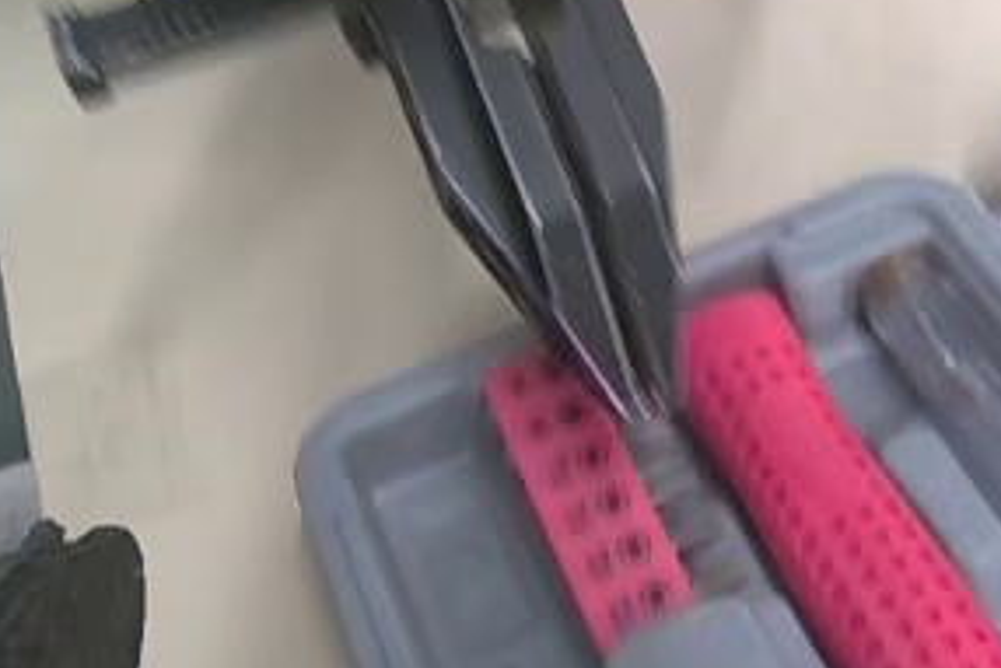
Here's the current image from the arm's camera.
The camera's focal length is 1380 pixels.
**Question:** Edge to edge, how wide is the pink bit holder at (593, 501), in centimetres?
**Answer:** About 1.6 centimetres

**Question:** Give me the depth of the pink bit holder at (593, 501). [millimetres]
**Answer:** About 212 millimetres

